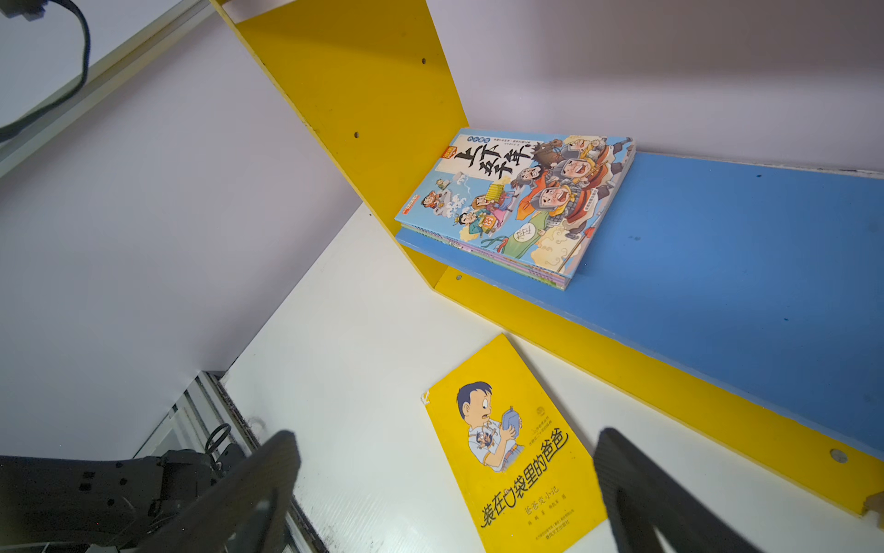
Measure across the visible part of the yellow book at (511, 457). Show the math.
Actual size: about 14.3 cm
Edges: (462, 493), (564, 419)
Apparent size = sqrt((564 - 462)^2 + (493 - 419)^2) = 126 px
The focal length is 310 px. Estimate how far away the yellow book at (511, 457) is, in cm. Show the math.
Distance = focal length * actual size / apparent size = 310 * 14.3 / 126 = 35.2 cm
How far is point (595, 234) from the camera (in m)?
0.312
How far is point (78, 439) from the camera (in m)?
0.540
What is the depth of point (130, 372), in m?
0.568
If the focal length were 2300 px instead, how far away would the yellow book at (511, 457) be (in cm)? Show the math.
Distance = focal length * actual size / apparent size = 2300 * 14.3 / 126 = 261.0 cm
